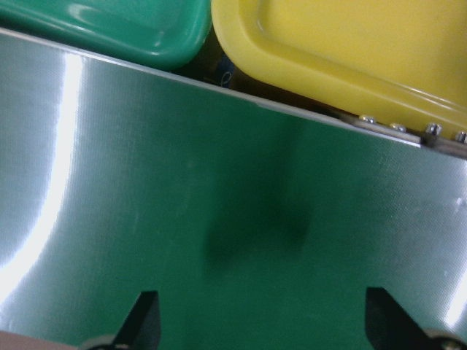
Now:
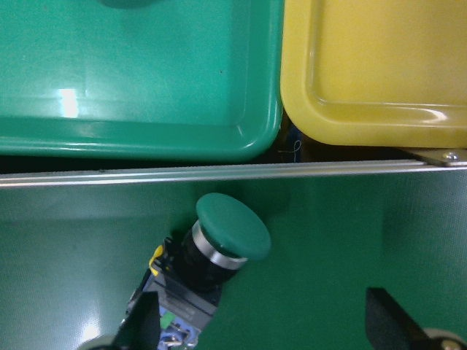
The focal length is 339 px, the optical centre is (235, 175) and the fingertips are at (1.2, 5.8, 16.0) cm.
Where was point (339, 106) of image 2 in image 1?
[278, 42]
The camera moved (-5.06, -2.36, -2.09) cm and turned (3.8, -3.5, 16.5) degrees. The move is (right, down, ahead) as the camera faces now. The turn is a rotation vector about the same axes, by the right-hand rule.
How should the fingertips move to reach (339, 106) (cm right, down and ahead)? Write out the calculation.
Match in image 1: (278, 42)
Lens distortion: small
With the camera's turn undone = (278, 42) rotated by (-3.8, 3.5, -16.5) degrees = (262, 57)
Disparity in x = 262 - 339 = -77 px
Pixels from centre = 262 - 235 = 27 px
Depth = (focal length × move right - pixels from centre × move ahead) / disparity = (339 × (-5.06) - 27 × (-2.09)) / (-77) = (-1715.34 - (-56.43)) / (-77) = -1658.91 / (-77) = 21.5 cm
Right of the camera = (x - centre x) × depth / focal length = (339 - 235) × 21.5 / 339 = 6.6 cm
Down from the camera = (y - centre y) × depth / focal length = (106 - 175) × 21.5 / 339 = -4.4 cm
Offset = (right, down, depth) - fingertips = (6.6, -4.4, 21.5) - (1.2, 5.8, 16.0) = (5.4, -10.2, 5.5) cm
Between the fingers? no
